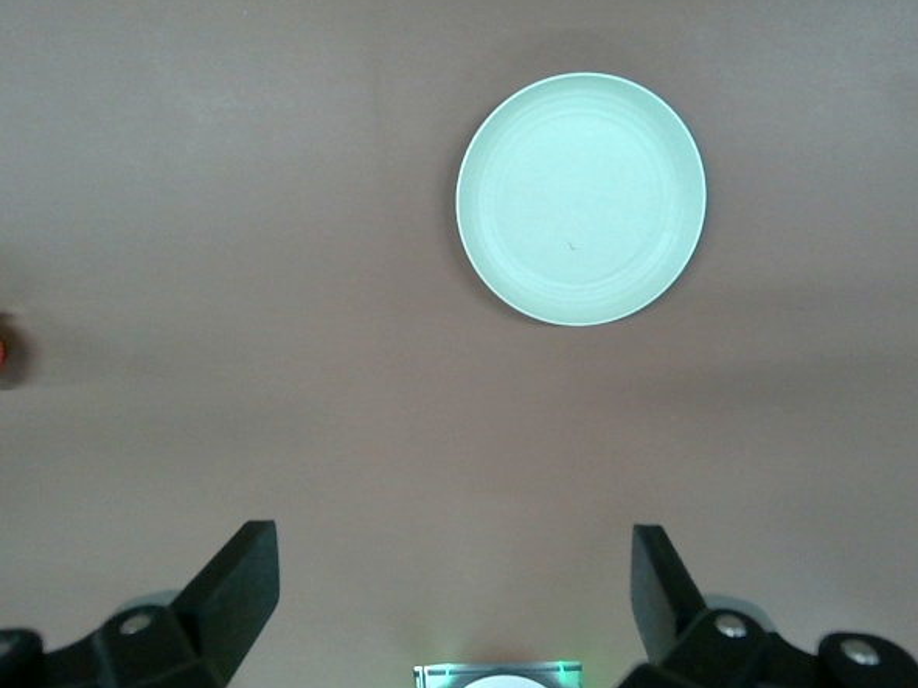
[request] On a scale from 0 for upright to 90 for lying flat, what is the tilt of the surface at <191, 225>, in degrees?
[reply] approximately 90 deg
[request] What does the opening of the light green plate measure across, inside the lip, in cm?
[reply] approximately 21.2 centimeters
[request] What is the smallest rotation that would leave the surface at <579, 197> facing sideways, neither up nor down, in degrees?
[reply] approximately 88 deg
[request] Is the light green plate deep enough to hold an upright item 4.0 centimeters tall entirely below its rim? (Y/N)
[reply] N
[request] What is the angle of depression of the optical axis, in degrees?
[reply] approximately 73 deg
